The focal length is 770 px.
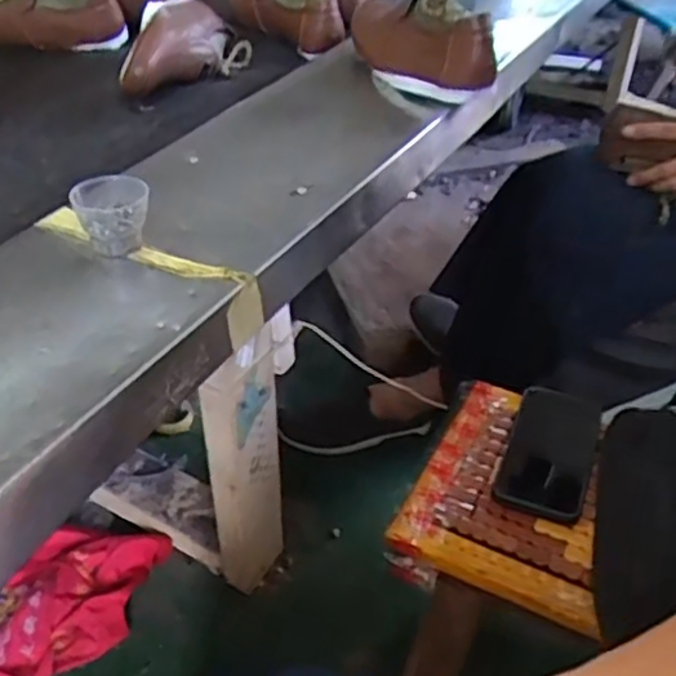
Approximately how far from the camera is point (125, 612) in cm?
112.4

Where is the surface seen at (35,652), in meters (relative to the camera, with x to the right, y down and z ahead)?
(-0.437, 0.454, 1.076)

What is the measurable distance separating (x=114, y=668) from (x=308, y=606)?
11.87 inches

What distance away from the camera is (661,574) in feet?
2.148

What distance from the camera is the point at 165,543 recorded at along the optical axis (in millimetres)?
1186

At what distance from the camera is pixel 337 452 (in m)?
1.408

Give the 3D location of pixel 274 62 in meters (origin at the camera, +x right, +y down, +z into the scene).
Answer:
(-0.101, -0.431, 1.190)

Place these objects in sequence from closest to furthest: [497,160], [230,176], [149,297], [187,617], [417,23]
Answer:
1. [149,297]
2. [230,176]
3. [417,23]
4. [187,617]
5. [497,160]

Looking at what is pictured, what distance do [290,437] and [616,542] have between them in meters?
0.819

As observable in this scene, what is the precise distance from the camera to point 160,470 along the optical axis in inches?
49.32

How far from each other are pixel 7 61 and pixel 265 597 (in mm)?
984

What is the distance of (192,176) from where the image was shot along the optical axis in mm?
739

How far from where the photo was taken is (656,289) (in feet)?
3.122

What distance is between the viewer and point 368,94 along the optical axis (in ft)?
3.207

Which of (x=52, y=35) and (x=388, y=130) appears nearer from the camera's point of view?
(x=388, y=130)

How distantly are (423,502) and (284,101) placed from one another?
18.78 inches

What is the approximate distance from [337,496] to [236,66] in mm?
715

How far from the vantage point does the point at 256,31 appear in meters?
1.196

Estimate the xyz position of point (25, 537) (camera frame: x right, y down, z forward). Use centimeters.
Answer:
(-18.8, 12.0, 44.7)

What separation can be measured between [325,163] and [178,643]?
0.751 m

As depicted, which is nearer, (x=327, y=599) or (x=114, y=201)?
(x=114, y=201)

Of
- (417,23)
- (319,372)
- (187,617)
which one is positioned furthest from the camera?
(319,372)

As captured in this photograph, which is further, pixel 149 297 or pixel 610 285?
pixel 610 285
